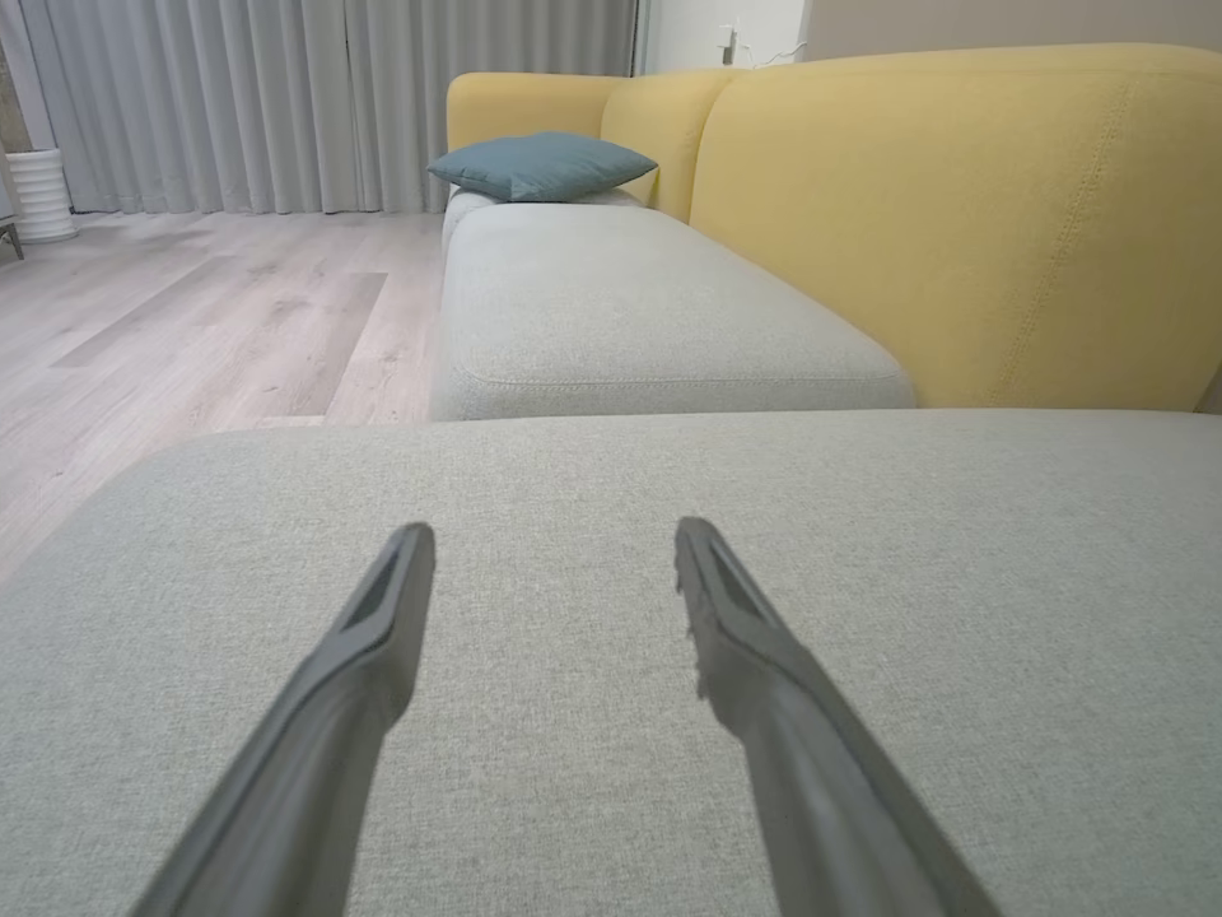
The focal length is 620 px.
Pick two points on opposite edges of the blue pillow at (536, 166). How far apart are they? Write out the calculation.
Physical span ≈ 65.1 cm
Edge pixels: (429, 166), (656, 166)
Apparent span = 656 − 429 = 227 px
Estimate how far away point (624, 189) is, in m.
1.886
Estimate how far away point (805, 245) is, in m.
1.027
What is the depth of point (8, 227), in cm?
237.2
